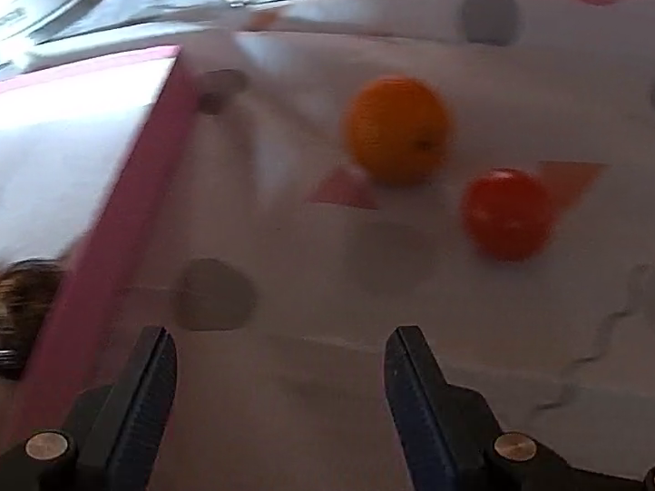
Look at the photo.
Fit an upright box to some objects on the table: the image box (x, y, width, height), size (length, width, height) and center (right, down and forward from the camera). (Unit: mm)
- red tomato: [461, 169, 95, 91], [31, 24, 19], [60, -7, 177] mm

